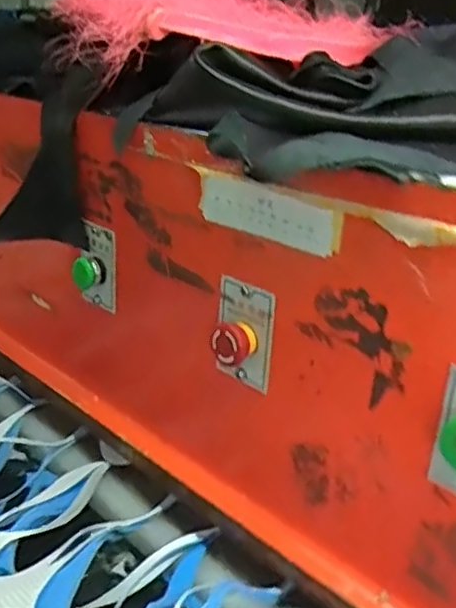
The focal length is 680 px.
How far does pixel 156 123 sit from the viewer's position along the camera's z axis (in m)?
0.61

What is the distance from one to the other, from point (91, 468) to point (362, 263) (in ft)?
1.35

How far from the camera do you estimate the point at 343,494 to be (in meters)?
0.55

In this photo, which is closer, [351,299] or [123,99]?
[351,299]

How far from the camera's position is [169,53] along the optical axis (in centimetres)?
60.7

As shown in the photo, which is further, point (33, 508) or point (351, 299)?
point (33, 508)

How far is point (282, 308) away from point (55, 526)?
0.31 m

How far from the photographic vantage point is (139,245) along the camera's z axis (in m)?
0.70

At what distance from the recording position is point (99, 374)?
34.30 inches

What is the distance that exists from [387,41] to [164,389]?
0.45 meters

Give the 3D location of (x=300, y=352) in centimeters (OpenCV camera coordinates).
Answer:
(5.7, 3.9, 54.1)

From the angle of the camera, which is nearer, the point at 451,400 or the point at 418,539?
the point at 451,400

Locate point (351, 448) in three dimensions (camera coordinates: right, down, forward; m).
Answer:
(0.096, 0.113, 0.530)

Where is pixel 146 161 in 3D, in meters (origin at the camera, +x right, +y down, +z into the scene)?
(-0.076, -0.132, 0.630)

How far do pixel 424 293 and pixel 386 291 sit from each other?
0.03m

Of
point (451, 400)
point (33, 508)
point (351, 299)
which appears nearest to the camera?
point (451, 400)

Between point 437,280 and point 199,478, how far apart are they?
33.8 cm

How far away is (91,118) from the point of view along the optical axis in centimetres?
64.8

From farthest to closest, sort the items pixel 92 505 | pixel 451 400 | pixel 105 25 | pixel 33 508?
pixel 92 505, pixel 33 508, pixel 105 25, pixel 451 400

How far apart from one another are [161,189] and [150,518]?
339 millimetres

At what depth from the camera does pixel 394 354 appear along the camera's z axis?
0.48 meters

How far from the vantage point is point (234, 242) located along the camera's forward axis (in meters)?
0.56

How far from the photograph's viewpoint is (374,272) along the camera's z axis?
1.566 feet
